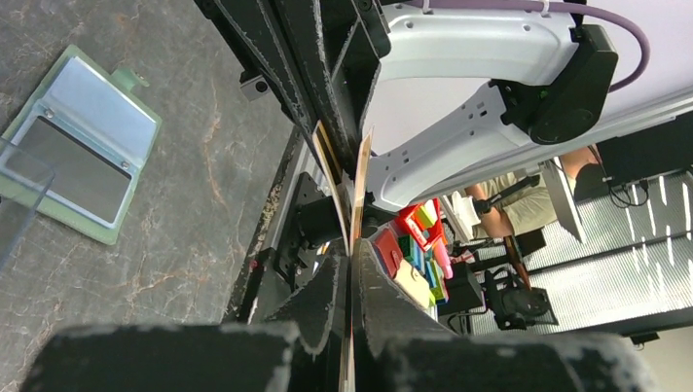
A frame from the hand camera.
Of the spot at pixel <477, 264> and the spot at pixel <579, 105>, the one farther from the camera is the spot at pixel <477, 264>.
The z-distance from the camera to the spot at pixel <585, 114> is 0.38 metres.
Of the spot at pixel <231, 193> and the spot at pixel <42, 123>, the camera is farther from the spot at pixel <231, 193>.
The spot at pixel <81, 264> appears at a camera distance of 0.33 metres.
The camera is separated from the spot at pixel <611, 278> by 3.98 metres.
